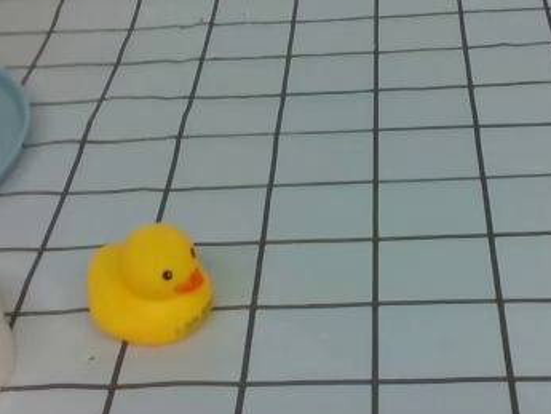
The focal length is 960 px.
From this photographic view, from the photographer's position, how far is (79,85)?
0.479 m

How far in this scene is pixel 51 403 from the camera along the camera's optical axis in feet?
1.074

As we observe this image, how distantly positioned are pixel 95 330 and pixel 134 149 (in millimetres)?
110

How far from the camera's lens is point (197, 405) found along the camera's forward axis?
12.66 inches

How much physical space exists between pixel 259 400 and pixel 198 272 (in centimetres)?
5.1

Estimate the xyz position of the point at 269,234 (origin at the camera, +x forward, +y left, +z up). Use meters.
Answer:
(0.385, 0.003, -0.011)

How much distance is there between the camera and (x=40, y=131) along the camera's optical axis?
45.1 cm

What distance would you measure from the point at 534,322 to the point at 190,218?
14.4cm

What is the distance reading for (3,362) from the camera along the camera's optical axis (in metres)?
0.336

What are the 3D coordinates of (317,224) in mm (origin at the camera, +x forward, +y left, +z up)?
(387, -17, -7)

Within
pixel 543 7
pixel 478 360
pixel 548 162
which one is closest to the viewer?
pixel 478 360

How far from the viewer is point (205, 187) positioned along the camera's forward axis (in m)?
0.411

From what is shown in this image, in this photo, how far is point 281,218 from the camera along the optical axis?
1.287ft

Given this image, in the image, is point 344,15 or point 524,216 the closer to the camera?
point 524,216

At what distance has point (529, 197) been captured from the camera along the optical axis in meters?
0.390

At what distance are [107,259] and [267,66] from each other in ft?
0.565

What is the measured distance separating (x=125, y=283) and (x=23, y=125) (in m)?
0.135

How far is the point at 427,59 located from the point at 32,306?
0.227 m

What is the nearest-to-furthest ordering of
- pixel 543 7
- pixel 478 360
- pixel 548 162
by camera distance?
pixel 478 360 < pixel 548 162 < pixel 543 7

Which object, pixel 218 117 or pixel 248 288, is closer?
pixel 248 288

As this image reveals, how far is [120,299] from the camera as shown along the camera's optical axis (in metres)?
0.335

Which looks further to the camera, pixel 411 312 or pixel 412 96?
pixel 412 96

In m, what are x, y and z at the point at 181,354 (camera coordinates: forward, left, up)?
(0.339, 0.033, -0.052)
